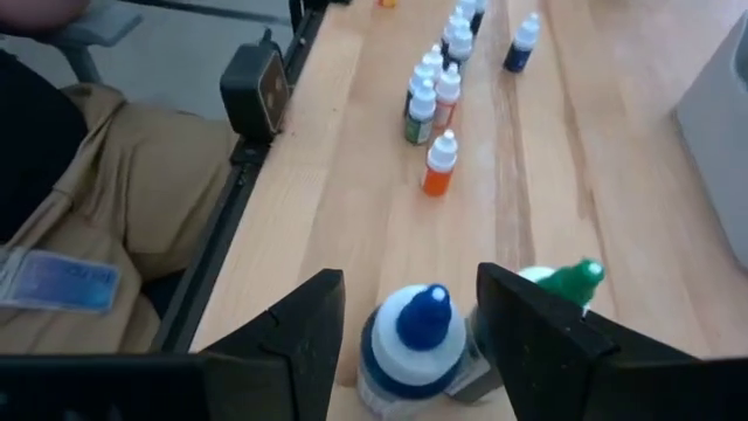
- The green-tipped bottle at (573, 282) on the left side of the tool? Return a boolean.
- false
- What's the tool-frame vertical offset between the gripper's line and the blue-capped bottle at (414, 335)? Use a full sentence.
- Viewed through the wrist-mounted camera, the blue-capped bottle at (414, 335) is displaced vertically from the gripper's boresight by 1.1 cm down.
